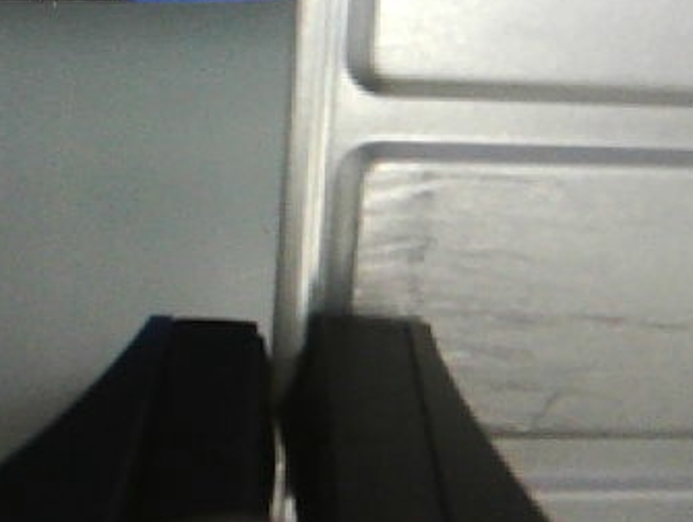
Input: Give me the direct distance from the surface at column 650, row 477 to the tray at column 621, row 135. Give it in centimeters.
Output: About 4.9 centimeters
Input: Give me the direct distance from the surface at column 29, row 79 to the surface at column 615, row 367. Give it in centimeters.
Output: About 83.1 centimeters
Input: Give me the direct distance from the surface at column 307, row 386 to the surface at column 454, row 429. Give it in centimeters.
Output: About 2.0 centimeters
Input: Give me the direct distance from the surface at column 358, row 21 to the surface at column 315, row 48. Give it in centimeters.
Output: About 0.6 centimeters
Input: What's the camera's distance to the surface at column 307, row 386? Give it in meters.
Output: About 0.110 meters
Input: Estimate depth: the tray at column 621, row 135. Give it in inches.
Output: About 5.0 inches
